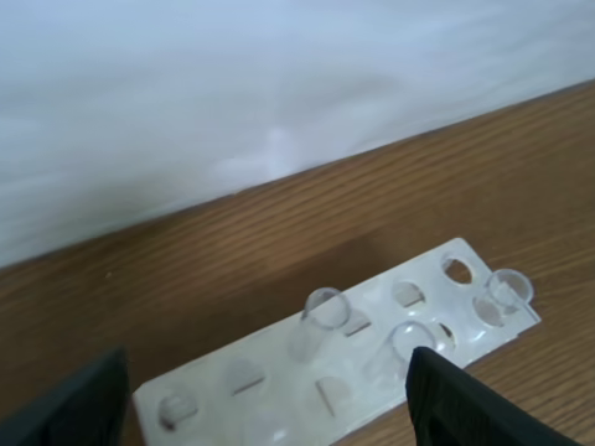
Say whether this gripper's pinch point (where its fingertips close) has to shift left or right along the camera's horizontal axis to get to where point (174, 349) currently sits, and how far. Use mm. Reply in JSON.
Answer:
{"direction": "left", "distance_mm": 75}

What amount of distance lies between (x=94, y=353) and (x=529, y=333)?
0.298 meters

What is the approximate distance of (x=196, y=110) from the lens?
25.9cm

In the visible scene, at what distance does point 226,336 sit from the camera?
0.888 feet

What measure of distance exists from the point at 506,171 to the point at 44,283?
396 millimetres

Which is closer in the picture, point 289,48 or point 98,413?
point 98,413

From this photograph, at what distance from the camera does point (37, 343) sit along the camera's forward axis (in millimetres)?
259

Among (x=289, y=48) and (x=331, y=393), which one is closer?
(x=331, y=393)

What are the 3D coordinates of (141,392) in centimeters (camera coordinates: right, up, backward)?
(-6.5, -7.1, -16.3)

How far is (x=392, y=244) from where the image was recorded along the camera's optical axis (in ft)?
1.057

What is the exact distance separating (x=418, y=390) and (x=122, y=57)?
0.212 m

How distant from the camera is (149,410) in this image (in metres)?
0.160

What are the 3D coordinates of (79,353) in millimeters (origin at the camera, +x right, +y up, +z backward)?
(-146, -88, -257)

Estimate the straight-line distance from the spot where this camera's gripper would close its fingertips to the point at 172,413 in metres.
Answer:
0.087

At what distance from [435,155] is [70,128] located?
30.2 cm

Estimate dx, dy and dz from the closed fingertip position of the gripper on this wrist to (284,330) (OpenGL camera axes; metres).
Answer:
(0.001, -0.012, -0.084)

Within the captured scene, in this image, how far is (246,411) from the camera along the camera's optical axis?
0.163 m

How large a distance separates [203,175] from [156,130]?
0.193 feet

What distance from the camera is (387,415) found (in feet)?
0.826

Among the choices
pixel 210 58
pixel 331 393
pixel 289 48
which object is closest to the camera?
pixel 331 393

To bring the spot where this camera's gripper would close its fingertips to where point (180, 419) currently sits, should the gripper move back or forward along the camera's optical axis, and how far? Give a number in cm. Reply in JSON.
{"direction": "forward", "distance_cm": 6.3}

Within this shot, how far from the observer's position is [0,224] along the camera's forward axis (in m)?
0.259

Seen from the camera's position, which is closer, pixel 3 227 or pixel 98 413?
pixel 98 413

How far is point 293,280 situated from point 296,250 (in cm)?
2.5

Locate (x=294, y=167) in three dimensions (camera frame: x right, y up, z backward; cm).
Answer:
(-0.3, 4.8, -34.9)

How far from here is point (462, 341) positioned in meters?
0.188

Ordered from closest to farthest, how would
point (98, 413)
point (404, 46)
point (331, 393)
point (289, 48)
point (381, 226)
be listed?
point (98, 413), point (331, 393), point (289, 48), point (404, 46), point (381, 226)
